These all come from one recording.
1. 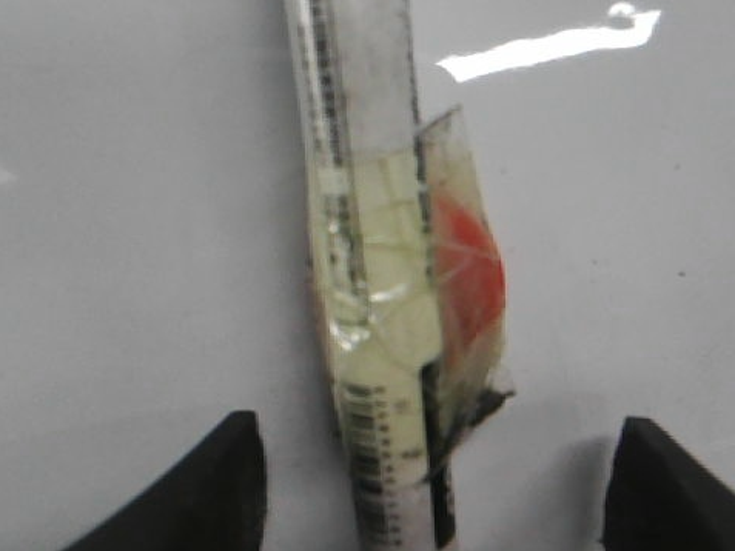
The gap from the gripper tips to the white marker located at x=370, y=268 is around 0.038m.
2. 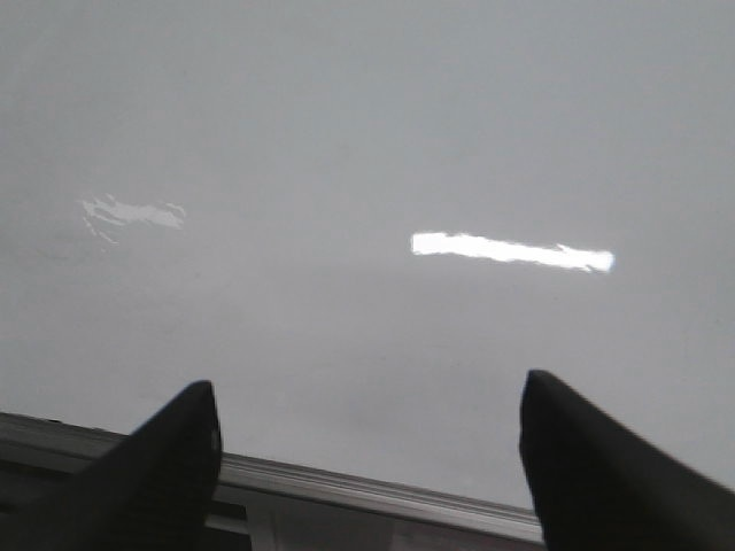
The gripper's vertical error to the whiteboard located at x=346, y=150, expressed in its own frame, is 0.013m up.
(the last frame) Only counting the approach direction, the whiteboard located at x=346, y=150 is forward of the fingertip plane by 0.257m.
